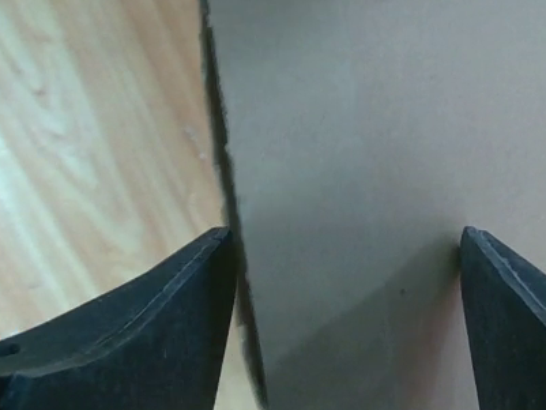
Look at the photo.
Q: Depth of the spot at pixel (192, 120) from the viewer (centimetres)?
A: 21.0
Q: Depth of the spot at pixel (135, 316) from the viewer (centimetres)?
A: 9.5
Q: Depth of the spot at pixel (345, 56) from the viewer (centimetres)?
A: 13.2
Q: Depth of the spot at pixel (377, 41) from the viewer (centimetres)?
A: 13.4
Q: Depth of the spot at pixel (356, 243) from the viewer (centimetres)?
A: 13.7
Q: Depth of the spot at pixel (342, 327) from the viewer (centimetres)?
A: 13.7
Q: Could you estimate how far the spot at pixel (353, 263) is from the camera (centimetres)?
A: 13.7
